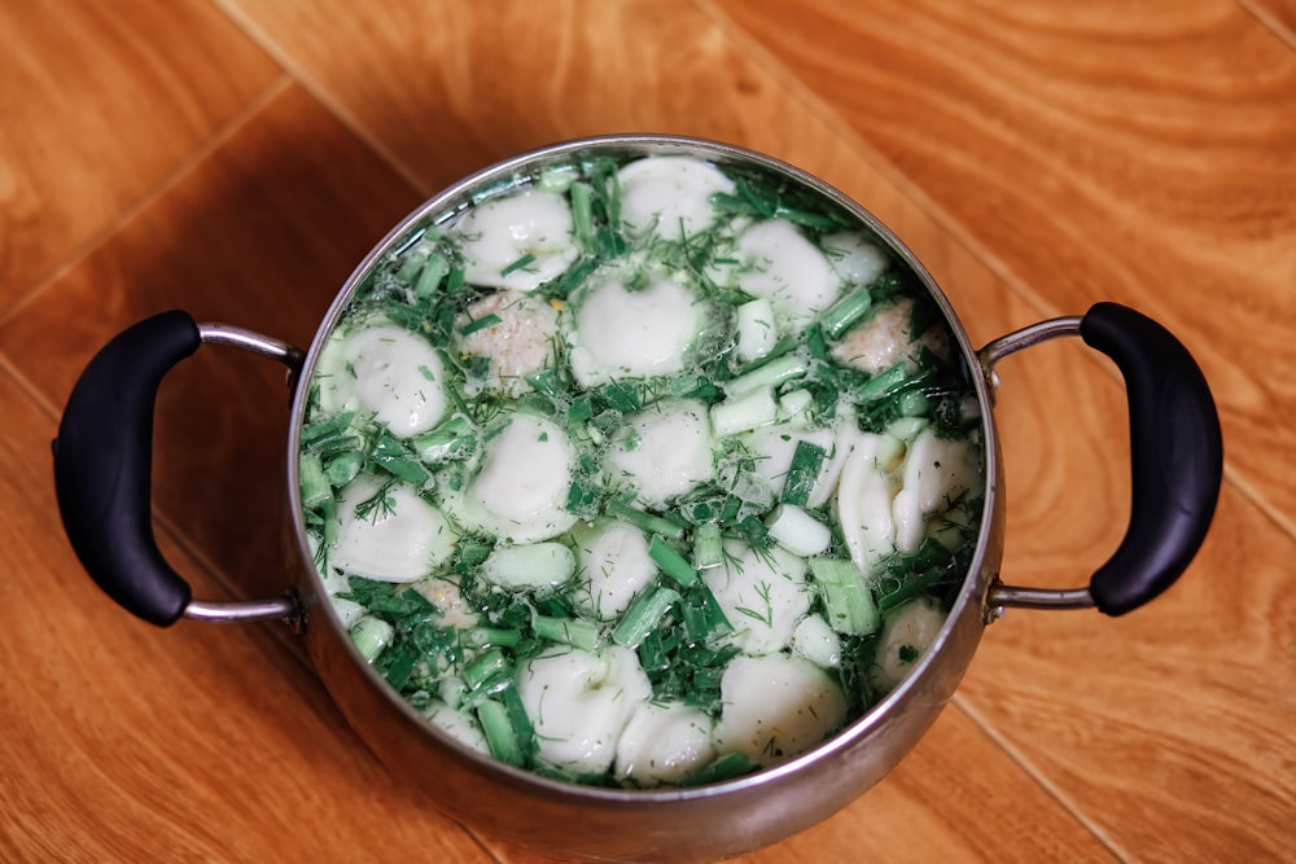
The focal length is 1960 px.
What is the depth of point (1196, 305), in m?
0.72
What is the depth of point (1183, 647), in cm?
68.1
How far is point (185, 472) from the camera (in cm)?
69.8
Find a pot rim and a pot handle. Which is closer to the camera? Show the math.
Pot rim: pixel (520, 175), depth ≈ 63.1 cm
Pot handle: pixel (126, 468), depth ≈ 54.8 cm
Depths: 54.8 < 63.1
Closer: pot handle
